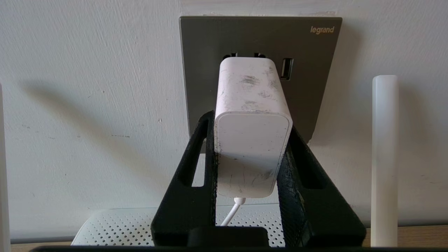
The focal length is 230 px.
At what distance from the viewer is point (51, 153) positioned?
17.4 cm

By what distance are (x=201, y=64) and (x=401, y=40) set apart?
11.9cm

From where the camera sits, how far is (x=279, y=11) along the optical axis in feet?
0.416

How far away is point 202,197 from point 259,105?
0.136 feet

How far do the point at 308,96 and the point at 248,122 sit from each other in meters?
0.072

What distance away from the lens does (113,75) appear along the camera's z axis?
0.144m

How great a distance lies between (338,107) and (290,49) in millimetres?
56

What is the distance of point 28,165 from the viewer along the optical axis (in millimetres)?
179

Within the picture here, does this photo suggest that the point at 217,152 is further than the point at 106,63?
No

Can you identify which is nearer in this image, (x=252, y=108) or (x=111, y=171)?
(x=252, y=108)

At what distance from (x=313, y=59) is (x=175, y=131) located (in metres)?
0.102

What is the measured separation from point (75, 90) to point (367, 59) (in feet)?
0.614

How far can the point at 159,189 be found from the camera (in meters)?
0.193

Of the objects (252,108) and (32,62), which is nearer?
(252,108)

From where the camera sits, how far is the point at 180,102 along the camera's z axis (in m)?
0.153

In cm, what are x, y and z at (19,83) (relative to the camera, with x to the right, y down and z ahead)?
(-13.3, -3.0, 14.7)

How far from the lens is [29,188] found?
0.626ft

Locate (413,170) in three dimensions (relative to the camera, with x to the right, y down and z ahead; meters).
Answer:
(0.151, 0.033, 0.184)

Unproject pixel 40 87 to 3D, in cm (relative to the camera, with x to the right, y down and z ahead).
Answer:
(-12.0, -2.8, 14.8)

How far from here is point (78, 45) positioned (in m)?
0.135

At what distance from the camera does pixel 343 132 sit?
6.55 inches
